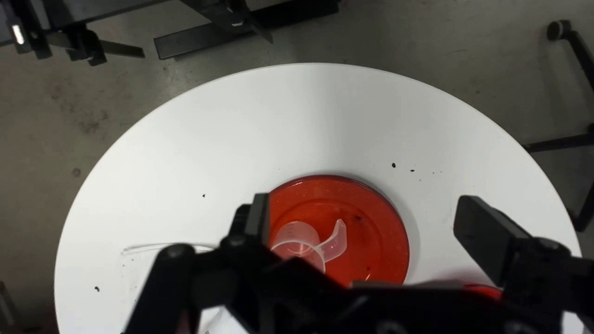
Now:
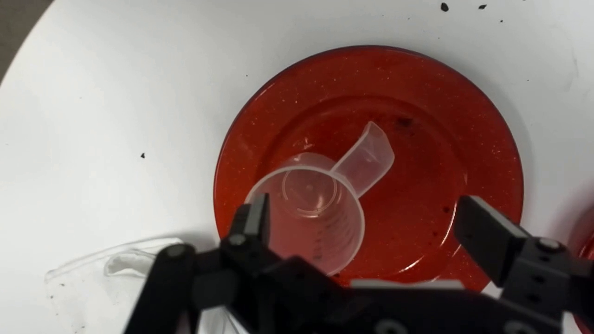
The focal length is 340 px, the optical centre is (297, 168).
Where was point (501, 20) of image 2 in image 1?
[420, 180]
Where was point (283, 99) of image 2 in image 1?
[297, 192]
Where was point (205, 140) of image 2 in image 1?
[245, 197]
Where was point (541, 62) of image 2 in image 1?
[434, 205]
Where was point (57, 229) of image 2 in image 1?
[134, 224]
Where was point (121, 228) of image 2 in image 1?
[177, 233]
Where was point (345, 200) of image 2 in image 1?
[316, 251]
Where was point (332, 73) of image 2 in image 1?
[327, 187]
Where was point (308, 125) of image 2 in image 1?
[307, 206]
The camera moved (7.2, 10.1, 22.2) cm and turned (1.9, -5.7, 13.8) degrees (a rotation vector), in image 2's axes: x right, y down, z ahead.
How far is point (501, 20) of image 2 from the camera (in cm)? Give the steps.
Same point in image 1: (420, 180)
Lens distortion: small
With the camera's turn undone = (420, 180) rotated by (-1.9, 5.7, -13.8) degrees = (460, 157)
Shift in y = 157 - 20 = 137 px
Pixels from centre = 157 - 168 = -11 px
Depth = (focal length * move down - pixels from centre * move ahead) / shift = (340 * 10.1 - (-11) * 22.2) / 137 = (3434 - (-244.2)) / 137 = 3678.2 / 137 = 26.8 cm
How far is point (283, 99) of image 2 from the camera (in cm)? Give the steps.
Same point in image 1: (297, 192)
Lens distortion: small
With the camera's turn undone = (297, 192) rotated by (-1.9, 5.7, -13.8) degrees = (338, 199)
Shift in y = 199 - 99 = 100 px
Pixels from centre = 199 - 168 = 31 px
Depth = (focal length * move down - pixels from centre * move ahead) / shift = (340 * 10.1 - 31 * 22.2) / 100 = (3434 - 688.2) / 100 = 2745.8 / 100 = 27.5 cm
